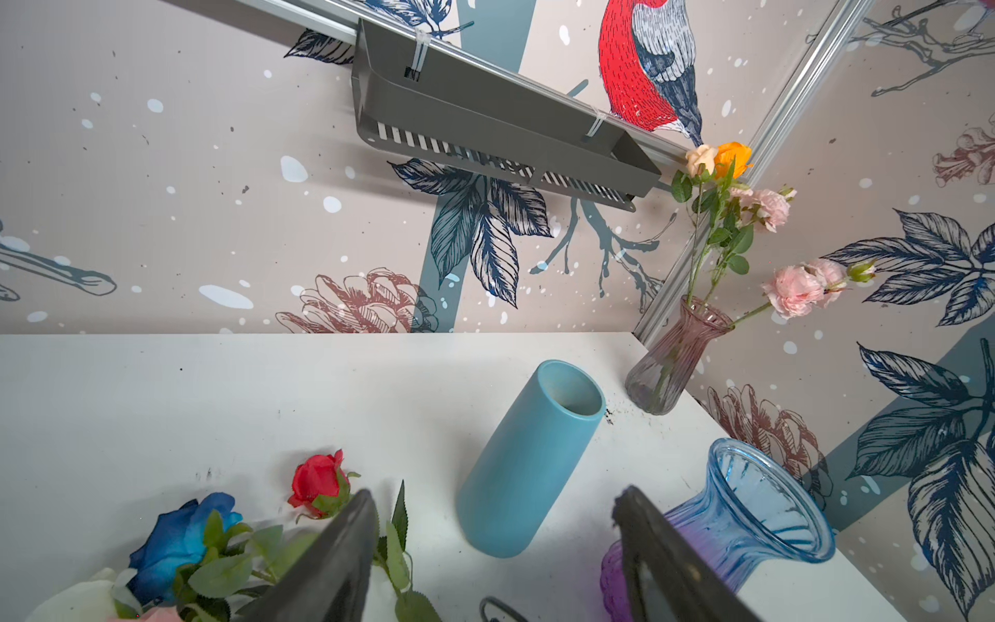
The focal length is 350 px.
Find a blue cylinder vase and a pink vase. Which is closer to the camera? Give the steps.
Blue cylinder vase: pixel (544, 433), depth ≈ 30.9 cm
Pink vase: pixel (658, 379), depth ≈ 68.3 cm
Compare the depths: 30.9 < 68.3
Closer to the camera: blue cylinder vase
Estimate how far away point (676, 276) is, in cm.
89.7
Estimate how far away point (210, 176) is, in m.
0.43
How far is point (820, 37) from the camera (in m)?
0.65
